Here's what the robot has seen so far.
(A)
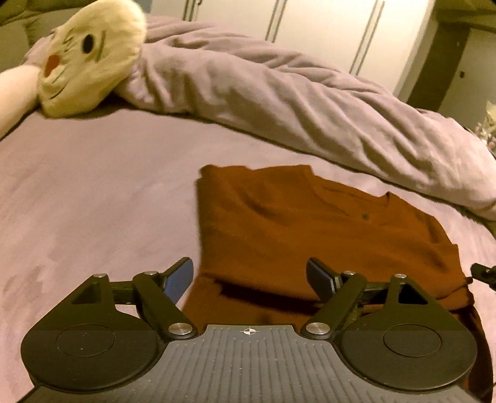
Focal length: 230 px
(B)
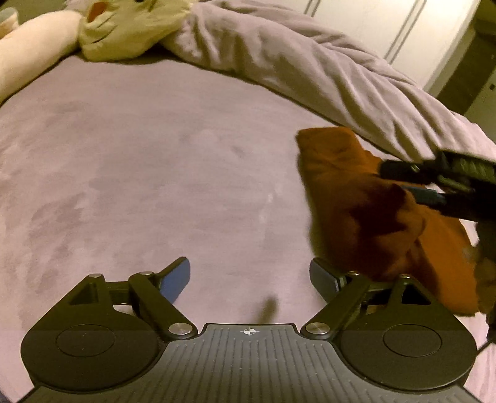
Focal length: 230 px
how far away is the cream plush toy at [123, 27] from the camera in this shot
30.4 centimeters
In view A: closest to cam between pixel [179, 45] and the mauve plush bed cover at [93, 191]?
The mauve plush bed cover at [93, 191]
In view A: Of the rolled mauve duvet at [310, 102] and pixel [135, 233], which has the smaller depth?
Pixel [135, 233]
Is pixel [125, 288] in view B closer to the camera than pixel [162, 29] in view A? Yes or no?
Yes
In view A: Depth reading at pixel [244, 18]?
154.6 centimeters
